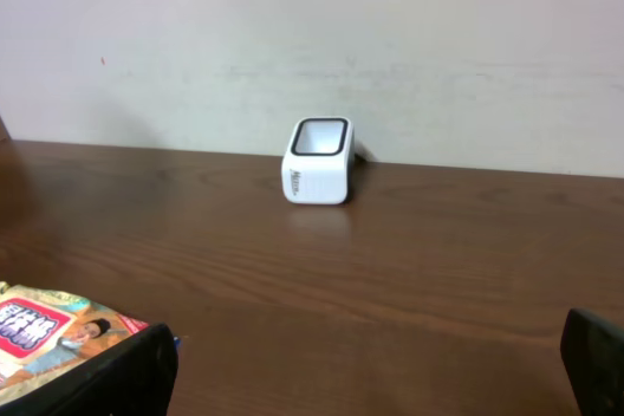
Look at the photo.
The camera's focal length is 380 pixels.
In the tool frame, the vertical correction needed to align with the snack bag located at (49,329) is 5.3 in down.
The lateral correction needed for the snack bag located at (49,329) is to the left.
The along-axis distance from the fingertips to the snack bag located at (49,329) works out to 6.2 in.
